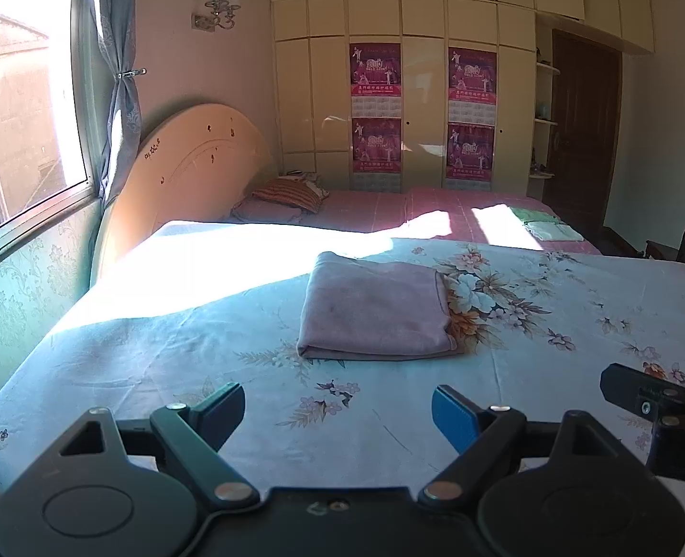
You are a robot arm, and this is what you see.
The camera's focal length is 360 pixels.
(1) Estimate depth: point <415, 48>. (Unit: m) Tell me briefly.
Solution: Looking through the camera, point <415, 48> is about 2.294 metres away.
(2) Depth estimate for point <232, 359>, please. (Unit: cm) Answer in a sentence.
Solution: From the viewpoint of this photo, point <232, 359> is 52.2 centimetres away.
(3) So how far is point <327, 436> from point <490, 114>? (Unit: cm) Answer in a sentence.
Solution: A string stretched from point <327, 436> to point <490, 114> would measure 284.1 centimetres.
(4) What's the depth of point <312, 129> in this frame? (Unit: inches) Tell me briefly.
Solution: The z-distance from the camera to point <312, 129> is 107.3 inches.
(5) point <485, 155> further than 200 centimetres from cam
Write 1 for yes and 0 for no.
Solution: 1
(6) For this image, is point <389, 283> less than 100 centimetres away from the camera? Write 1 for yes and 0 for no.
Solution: 1
